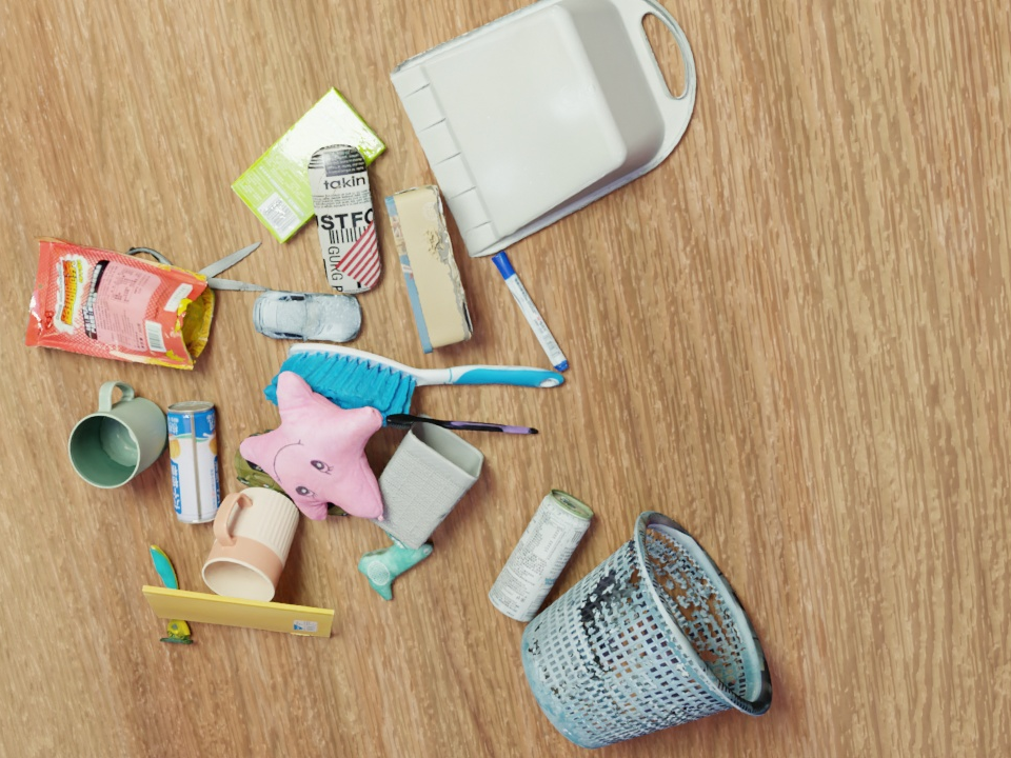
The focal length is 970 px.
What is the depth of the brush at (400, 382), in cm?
105.6
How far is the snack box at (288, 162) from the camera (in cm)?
104.5
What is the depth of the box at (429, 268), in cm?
102.2
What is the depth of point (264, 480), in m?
1.090
